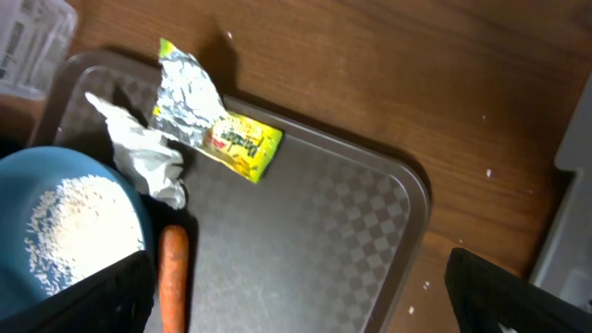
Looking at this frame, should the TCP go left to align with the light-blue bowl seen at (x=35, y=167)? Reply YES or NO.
YES.
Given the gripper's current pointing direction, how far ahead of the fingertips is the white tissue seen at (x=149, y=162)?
190 millimeters from the fingertips.
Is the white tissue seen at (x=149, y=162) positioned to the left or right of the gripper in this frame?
Left, judging by the image.
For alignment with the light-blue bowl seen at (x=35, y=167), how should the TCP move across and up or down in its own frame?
Move 262 millimeters to the left and 56 millimeters down.
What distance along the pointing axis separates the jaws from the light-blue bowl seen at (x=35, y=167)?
That'd be 198 millimeters.
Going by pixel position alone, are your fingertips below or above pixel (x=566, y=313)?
The fingertips appear above pixel (x=566, y=313) in the picture.
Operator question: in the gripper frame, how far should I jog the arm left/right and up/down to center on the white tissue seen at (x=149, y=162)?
Aligning the claw with the white tissue seen at (x=149, y=162) in the end effector's frame takes 140 millimeters to the left and 46 millimeters down.
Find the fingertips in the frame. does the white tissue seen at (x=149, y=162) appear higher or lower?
The white tissue seen at (x=149, y=162) is higher in the frame.
